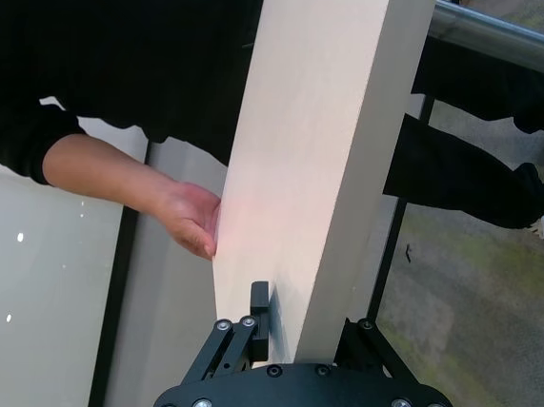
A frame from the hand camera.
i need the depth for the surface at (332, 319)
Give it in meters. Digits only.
0.134
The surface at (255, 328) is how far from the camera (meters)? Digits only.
0.156
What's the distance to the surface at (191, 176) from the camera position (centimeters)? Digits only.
131.4
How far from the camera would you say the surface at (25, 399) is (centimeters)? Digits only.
132.4
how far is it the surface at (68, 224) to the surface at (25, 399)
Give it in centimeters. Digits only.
66.3
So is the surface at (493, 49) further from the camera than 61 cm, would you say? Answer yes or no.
no
